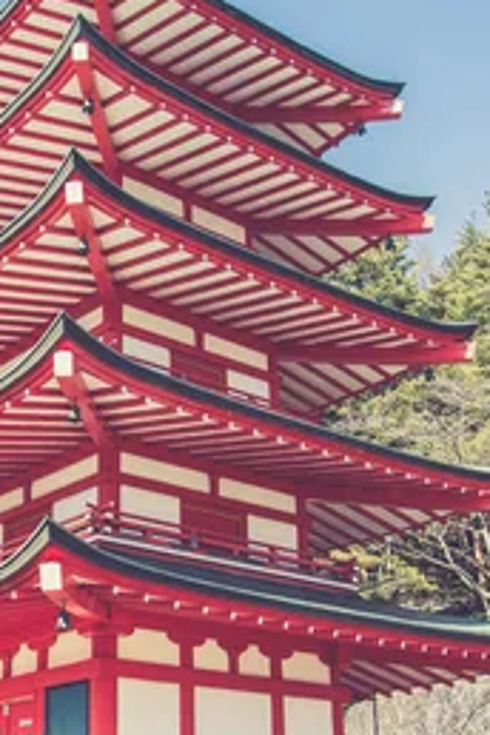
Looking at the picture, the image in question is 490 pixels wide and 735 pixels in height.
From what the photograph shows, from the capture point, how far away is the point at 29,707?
15.4m

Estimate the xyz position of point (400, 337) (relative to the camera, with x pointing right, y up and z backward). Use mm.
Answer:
(2604, 481, -18821)

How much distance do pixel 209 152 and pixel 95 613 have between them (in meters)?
8.45

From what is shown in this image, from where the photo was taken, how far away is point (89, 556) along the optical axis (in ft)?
38.9

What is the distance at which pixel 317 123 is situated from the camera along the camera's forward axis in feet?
69.1

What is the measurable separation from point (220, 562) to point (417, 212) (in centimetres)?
787

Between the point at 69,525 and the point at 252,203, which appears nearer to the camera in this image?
the point at 69,525

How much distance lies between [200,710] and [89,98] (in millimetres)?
9011

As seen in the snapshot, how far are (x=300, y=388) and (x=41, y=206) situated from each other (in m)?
7.82

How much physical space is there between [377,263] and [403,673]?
31.7 m

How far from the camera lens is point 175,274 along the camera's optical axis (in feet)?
54.2

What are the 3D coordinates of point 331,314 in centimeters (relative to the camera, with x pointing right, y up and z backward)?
(139, 84, -1797)

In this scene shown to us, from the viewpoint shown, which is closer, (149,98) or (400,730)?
(149,98)

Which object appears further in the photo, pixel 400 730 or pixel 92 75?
pixel 400 730

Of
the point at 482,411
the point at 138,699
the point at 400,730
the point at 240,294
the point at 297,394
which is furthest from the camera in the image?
the point at 482,411

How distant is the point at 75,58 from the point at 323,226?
669 centimetres

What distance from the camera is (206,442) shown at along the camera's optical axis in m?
16.0

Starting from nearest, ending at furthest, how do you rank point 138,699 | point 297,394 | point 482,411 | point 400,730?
point 138,699 → point 297,394 → point 400,730 → point 482,411

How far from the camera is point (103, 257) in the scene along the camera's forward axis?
15.9 meters

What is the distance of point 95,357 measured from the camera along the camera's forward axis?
43.6 ft

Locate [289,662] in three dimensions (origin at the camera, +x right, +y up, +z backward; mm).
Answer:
(675, -4499, -16235)

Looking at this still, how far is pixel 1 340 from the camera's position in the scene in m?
17.9

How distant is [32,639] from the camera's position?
599 inches
